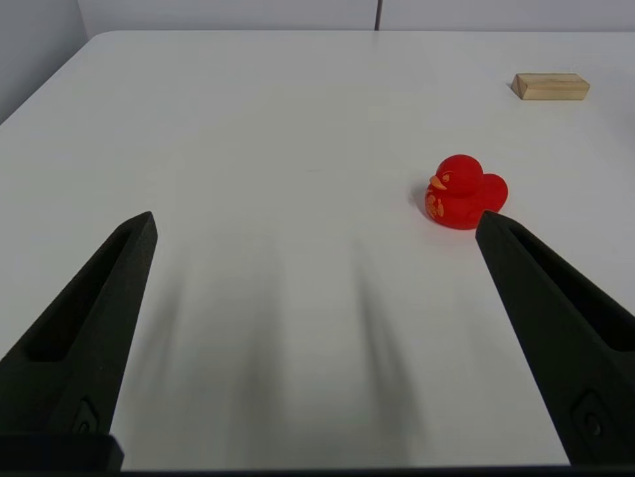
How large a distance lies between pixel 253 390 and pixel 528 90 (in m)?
0.387

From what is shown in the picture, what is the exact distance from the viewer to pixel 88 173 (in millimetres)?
308

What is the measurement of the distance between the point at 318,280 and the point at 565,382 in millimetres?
160

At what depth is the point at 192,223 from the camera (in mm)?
270

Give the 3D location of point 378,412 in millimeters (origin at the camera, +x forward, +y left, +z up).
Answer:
(183, -26, -74)

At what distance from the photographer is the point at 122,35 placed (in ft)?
1.812

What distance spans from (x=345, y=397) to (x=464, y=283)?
0.099 m

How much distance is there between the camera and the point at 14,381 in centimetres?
6.5

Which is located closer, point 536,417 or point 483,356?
point 536,417

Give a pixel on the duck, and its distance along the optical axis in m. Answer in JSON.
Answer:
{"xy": [465, 192], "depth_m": 0.260}

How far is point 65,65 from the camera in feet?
1.529

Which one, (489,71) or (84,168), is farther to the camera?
(489,71)

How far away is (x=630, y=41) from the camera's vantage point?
0.569m

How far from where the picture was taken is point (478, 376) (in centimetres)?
19.9

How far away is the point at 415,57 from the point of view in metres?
0.508

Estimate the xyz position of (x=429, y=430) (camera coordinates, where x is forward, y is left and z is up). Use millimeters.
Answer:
(179, -46, -80)

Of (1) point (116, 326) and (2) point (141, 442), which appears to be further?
(2) point (141, 442)

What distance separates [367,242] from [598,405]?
190 mm
